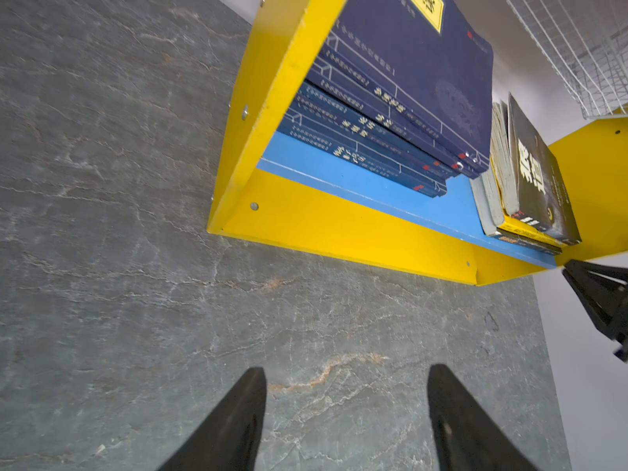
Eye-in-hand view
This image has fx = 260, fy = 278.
[request] need distance the grey counter at pixel (123,285) to the surface at (499,240)
Answer in cm.
[reply] approximately 40.5 cm
[request] Depth difference? the surface at (580,207) vs. the surface at (482,411). Answer in cm.
[reply] approximately 30.3 cm
[request] Determine whether the grey counter at pixel (123,285) is positioned at a distance of less than 54 cm from the camera.
[reply] yes
